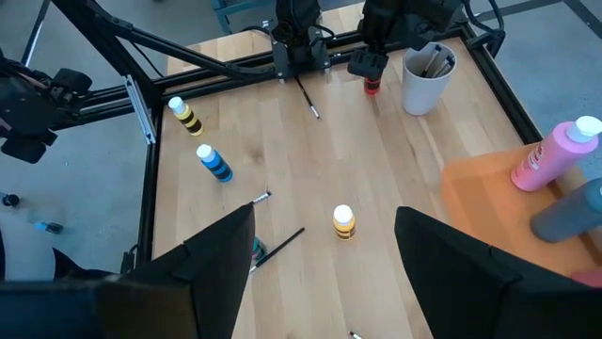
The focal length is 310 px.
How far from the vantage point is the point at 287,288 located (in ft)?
1.649

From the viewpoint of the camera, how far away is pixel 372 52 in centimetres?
49.0

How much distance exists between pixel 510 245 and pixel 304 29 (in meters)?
0.525

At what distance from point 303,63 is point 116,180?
1.455 meters

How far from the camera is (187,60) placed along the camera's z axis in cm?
64.0

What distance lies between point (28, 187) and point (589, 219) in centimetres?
237.6

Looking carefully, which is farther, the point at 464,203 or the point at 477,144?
the point at 477,144

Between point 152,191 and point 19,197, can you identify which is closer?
point 152,191

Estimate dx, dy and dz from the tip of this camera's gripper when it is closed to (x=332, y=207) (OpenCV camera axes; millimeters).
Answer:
(49, 55, 444)

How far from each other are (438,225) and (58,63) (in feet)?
9.737

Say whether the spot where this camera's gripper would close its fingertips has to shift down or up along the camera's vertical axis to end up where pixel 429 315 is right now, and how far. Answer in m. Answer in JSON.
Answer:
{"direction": "down", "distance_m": 0.023}

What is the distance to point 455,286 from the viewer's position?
0.072 m

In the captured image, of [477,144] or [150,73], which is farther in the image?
[150,73]

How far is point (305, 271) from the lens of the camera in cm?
51.0

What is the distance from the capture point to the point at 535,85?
1548 mm

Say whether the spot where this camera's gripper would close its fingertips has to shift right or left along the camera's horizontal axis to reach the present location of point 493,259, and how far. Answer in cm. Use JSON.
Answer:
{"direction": "right", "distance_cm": 3.2}

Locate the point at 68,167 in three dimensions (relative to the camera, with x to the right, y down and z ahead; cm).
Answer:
(-135.9, 0.1, 178.1)

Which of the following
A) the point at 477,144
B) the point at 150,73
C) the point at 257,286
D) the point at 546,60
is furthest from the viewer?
the point at 546,60

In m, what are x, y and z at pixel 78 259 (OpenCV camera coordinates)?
(-1.089, 0.456, 1.494)

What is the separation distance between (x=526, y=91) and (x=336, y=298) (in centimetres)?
163.1

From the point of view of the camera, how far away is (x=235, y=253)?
84 mm

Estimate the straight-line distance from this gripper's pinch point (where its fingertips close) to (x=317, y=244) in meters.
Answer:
0.435

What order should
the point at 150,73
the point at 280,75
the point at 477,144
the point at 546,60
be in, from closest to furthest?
the point at 477,144, the point at 280,75, the point at 150,73, the point at 546,60

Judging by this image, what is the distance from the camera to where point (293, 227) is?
0.548m

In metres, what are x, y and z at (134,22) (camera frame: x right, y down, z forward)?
(-1.278, -1.125, 2.357)

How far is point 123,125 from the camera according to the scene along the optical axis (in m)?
1.861

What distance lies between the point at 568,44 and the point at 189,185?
6.800 feet
